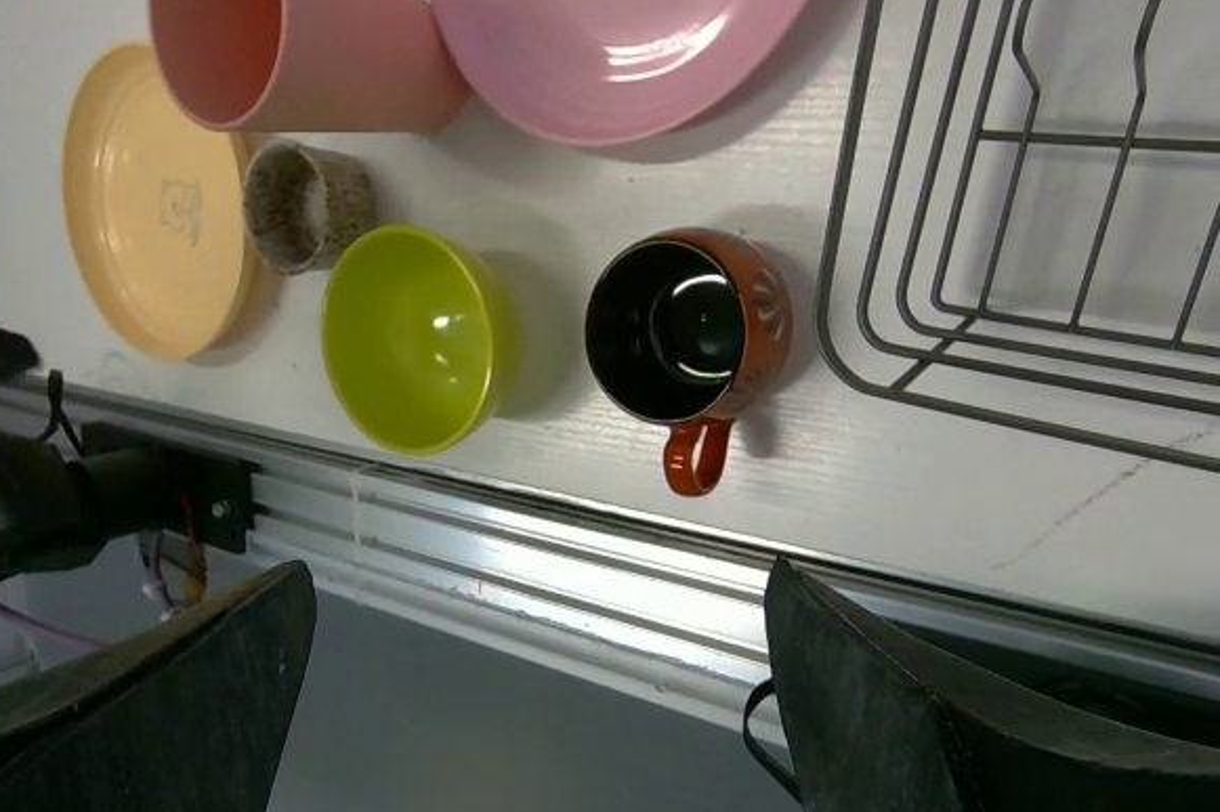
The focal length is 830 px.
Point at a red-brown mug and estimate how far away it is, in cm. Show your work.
Pixel: (689, 322)
Edges: (637, 417), (741, 237)
Span in the image = sqrt((741 - 637)**2 + (417 - 237)**2) = 208 px
True span ~ 8.2 cm
Depth = focal length * true span / span in the image = 830 * 8.2 / 208 = 32.7 cm
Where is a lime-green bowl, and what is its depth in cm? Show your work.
Pixel: (418, 315)
Edges: (418, 229), (418, 454)
Span in the image = 454 - 229 = 225 px
True span ~ 10.9 cm
Depth = focal length * true span / span in the image = 830 * 10.9 / 225 = 40.2 cm
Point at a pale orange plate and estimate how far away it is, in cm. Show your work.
Pixel: (166, 265)
Edges: (148, 48), (167, 360)
Span in the image = sqrt((167 - 148)**2 + (360 - 48)**2) = 313 px
True span ~ 19.7 cm
Depth = focal length * true span / span in the image = 830 * 19.7 / 313 = 52.2 cm
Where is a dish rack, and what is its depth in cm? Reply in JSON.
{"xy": [1017, 280], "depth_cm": 31.0}
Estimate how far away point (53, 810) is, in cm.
7.6
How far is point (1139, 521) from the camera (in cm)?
30.8
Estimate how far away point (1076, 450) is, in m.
0.313
